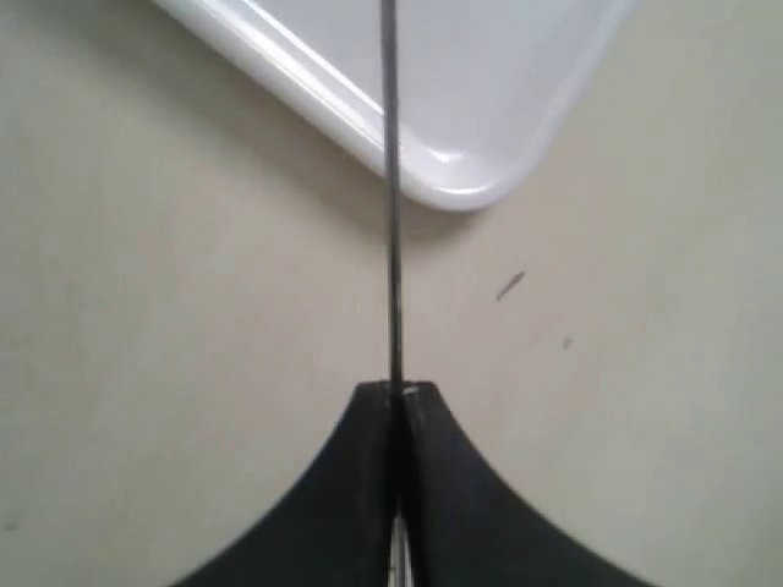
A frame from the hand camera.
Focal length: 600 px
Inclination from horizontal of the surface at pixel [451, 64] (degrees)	1
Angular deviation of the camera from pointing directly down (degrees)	25
